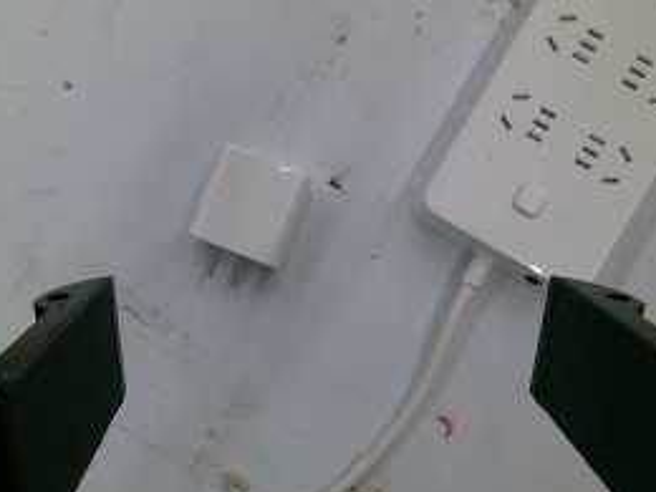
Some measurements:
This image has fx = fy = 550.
### Which way, left or right, should the robot turn its wrist to bring the power strip at x=589, y=119 to the middle of the picture?
A) right B) left
A

### If something were placed exactly halfway between the power strip at x=589, y=119 and the charger plug at x=246, y=208, would it appear to the left of the power strip at x=589, y=119?
A) no B) yes
B

